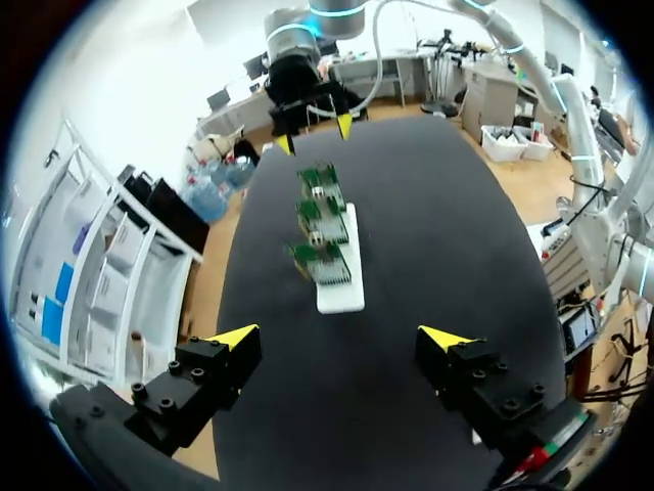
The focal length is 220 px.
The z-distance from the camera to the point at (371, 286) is 360 millimetres.
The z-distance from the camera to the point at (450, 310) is 302 millimetres.
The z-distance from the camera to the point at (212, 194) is 1660 millimetres.
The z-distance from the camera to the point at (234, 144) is 1871 millimetres.
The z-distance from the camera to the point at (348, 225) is 431 millimetres.
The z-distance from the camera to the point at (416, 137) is 558 millimetres.
